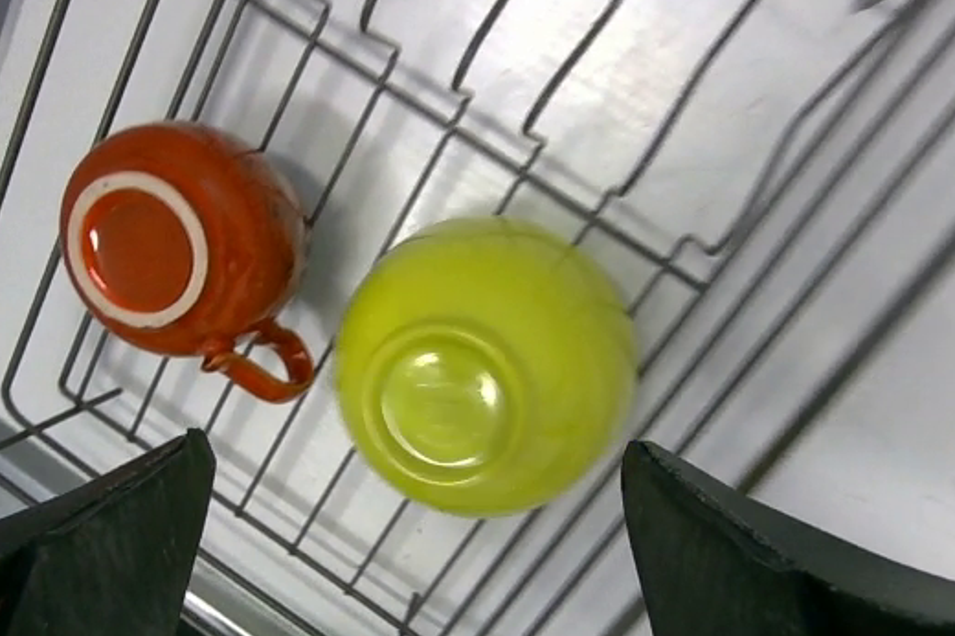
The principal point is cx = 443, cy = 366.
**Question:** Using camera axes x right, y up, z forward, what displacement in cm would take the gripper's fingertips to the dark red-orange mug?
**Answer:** (-7.5, 5.9, 7.4)

